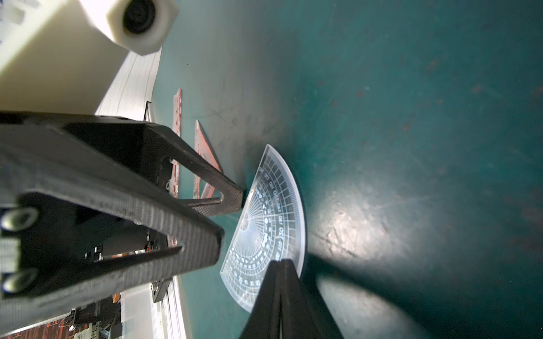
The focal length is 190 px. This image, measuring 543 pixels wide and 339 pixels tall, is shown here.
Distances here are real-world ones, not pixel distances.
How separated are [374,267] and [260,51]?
13.5cm

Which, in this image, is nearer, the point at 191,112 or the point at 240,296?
the point at 240,296

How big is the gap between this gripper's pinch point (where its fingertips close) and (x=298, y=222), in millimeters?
26

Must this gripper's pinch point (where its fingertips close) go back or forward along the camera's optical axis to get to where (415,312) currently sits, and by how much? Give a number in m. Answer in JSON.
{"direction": "back", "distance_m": 0.032}

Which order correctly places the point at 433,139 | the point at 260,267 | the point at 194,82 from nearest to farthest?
the point at 433,139, the point at 260,267, the point at 194,82

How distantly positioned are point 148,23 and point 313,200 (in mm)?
104

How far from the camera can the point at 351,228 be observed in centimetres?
8.0

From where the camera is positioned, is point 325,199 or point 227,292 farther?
point 227,292

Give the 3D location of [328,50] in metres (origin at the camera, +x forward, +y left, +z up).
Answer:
(0.092, -0.026, 0.052)

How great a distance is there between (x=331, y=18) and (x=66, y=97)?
0.130 metres

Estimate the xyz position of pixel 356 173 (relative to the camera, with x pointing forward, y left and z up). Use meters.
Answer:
(0.080, -0.034, -0.003)

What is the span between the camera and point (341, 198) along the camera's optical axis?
8.4 cm

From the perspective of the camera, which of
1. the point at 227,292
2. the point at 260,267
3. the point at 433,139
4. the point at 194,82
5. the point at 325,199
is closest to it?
the point at 433,139

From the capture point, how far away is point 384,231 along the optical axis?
7.1cm

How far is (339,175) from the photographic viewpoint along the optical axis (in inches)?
3.36

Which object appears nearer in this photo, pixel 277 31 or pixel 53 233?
pixel 53 233

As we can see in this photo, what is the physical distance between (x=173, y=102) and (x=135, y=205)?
274mm

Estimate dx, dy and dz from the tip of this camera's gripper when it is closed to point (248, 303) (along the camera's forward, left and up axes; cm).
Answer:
(2.8, 2.2, -3.1)

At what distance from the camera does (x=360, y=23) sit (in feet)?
0.267

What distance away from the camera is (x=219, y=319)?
149 mm

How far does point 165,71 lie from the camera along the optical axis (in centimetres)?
35.4

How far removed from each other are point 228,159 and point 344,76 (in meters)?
0.104

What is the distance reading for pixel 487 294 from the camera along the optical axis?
0.052 meters

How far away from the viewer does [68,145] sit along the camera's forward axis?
2.37 inches

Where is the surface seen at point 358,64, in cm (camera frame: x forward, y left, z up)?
(8.1, -3.5, 4.0)

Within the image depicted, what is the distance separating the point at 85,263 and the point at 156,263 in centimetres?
2.9

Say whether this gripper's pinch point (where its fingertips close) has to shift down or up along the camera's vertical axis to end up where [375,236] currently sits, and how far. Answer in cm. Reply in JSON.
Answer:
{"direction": "up", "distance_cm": 2.6}
